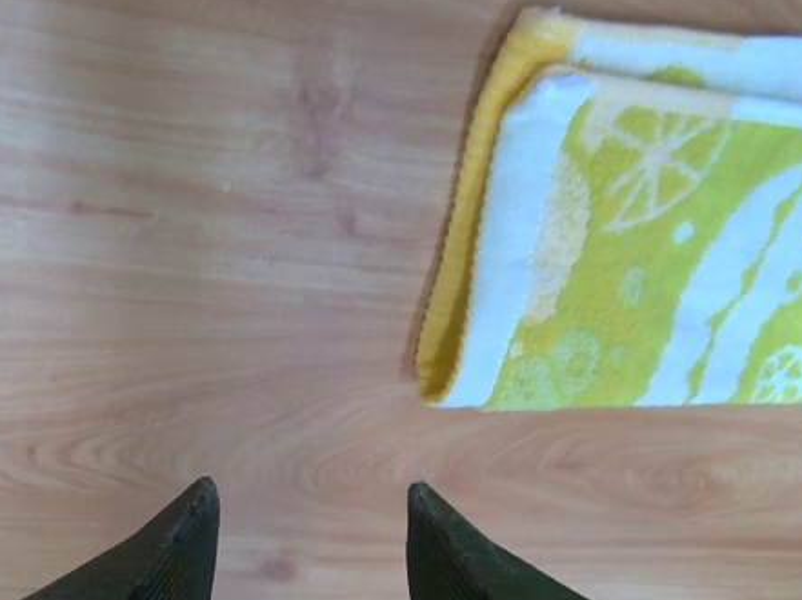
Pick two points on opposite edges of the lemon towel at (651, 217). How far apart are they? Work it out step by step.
Physical span: about 12.9 cm
Opposite edges: (651, 28), (651, 404)
Span in pixels = 404 - 28 = 376 px
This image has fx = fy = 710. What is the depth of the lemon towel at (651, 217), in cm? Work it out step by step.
Depth = focal length * physical span / span in pixels = 710 * 12.9 / 376 = 24.4 cm
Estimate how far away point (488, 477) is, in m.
0.285
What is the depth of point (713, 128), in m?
0.216
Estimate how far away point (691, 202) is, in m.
0.223
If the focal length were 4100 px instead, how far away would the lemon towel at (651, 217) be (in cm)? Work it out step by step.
Depth = focal length * physical span / span in pixels = 4100 * 12.9 / 376 = 140.7 cm
